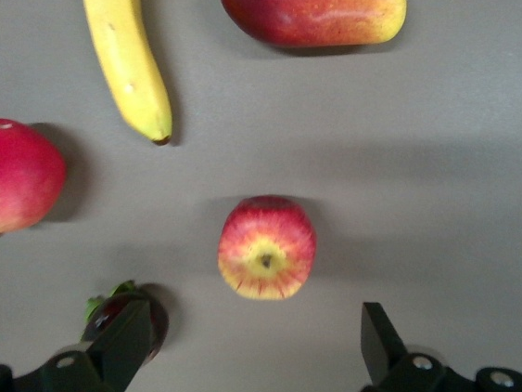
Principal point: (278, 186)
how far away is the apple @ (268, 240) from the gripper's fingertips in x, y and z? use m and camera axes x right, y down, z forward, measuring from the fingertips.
(0.004, -0.028, 0.063)
